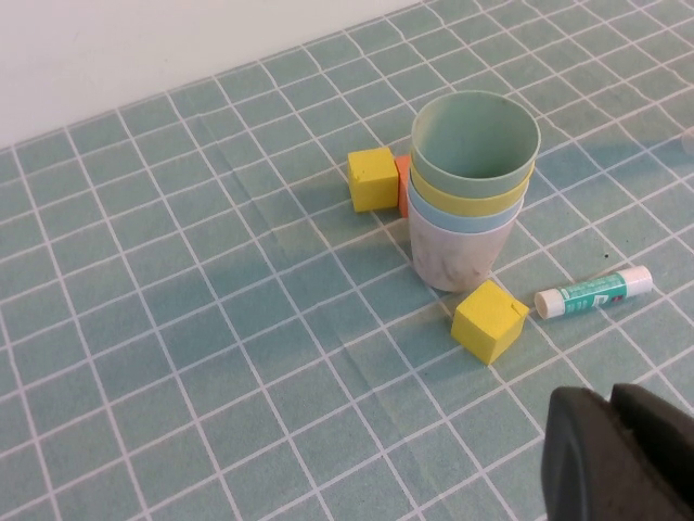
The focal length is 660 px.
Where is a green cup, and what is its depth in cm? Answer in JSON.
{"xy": [475, 140], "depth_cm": 42.3}
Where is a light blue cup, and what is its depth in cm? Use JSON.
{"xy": [453, 223], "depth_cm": 40.0}
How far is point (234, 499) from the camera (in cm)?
39.8
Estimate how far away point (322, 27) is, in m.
0.667
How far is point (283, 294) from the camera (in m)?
0.486
